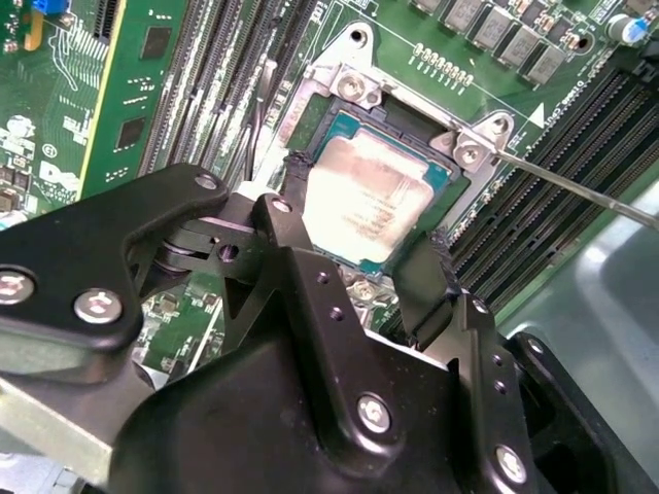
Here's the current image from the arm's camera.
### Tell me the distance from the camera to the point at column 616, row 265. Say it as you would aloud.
Six inches

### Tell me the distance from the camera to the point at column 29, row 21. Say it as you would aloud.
Five inches

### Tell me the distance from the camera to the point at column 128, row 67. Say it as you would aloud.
Four inches

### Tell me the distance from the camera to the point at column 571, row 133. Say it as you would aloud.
Five inches

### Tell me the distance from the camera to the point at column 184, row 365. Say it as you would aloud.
Eight inches

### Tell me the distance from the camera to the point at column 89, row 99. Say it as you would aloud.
Six inches

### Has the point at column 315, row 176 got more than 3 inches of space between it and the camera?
Yes

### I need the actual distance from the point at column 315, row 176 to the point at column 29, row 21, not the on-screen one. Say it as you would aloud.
Four inches

